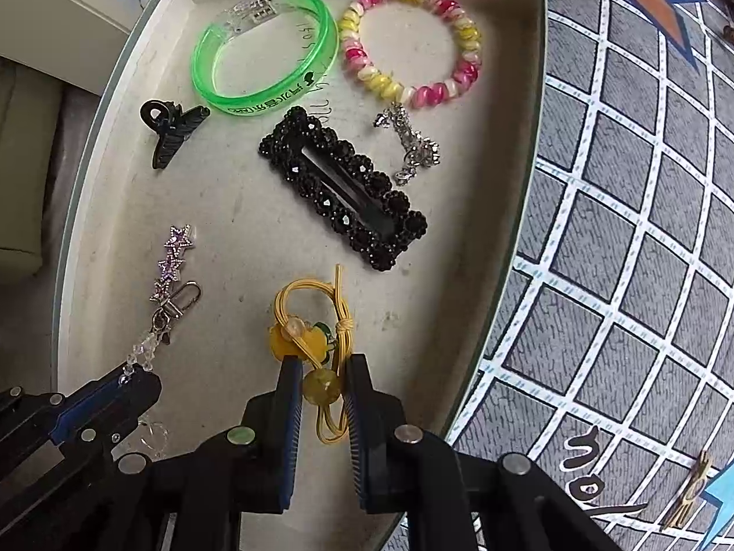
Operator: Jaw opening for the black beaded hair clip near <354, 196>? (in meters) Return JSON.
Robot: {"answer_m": 0.030}
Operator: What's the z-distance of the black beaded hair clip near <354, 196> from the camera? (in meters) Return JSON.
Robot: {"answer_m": 0.138}
